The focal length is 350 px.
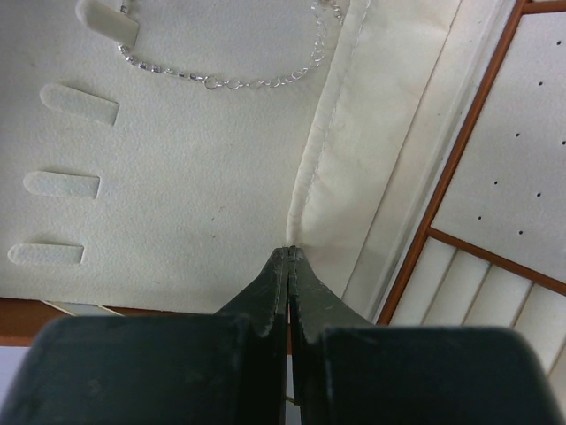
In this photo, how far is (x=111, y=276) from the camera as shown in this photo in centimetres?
12.8

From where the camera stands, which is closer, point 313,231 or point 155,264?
point 155,264

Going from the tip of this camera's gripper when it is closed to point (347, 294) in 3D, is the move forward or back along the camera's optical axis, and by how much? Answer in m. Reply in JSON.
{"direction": "forward", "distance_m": 0.023}

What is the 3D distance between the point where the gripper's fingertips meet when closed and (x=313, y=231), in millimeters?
16

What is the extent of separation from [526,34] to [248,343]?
151mm

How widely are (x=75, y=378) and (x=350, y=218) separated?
13.8cm

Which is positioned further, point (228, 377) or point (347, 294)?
point (347, 294)

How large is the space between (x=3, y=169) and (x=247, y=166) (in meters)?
0.078

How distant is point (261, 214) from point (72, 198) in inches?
2.69

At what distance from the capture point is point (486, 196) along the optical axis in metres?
0.130

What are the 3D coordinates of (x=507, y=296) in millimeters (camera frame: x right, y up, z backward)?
(79, -30, -122)

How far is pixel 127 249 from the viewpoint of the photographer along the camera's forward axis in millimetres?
128

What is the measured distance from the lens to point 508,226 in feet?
0.406

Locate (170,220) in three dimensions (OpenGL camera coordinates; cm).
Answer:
(-4.4, -0.3, -13.1)

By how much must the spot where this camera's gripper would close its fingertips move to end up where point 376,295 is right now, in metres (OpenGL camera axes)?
(0.040, -0.019, -0.011)

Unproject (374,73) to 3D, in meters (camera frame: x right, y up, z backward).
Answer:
(0.036, 0.058, -0.142)

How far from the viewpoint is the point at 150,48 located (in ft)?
0.364

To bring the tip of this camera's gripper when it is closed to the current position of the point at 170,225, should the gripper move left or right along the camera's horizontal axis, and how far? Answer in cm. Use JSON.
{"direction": "left", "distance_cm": 4.6}

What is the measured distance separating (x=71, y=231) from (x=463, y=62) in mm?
166

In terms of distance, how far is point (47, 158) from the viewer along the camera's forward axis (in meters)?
0.108

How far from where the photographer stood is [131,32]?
107 mm

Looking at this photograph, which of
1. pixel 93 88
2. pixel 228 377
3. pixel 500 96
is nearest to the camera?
pixel 228 377

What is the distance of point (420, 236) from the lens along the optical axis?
147 millimetres

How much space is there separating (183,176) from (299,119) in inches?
2.00

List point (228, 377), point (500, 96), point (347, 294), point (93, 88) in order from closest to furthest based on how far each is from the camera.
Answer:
1. point (228, 377)
2. point (93, 88)
3. point (500, 96)
4. point (347, 294)

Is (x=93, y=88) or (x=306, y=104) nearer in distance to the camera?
(x=93, y=88)

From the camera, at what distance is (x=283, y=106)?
0.442ft
